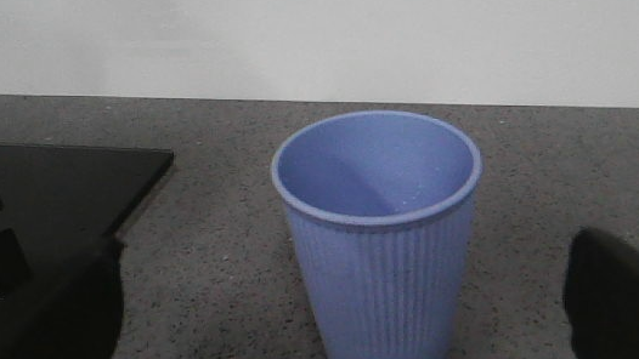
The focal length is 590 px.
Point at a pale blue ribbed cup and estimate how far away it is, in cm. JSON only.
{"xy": [375, 184], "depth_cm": 27.4}
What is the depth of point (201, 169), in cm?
44.1
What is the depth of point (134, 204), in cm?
39.7
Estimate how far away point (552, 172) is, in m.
0.406
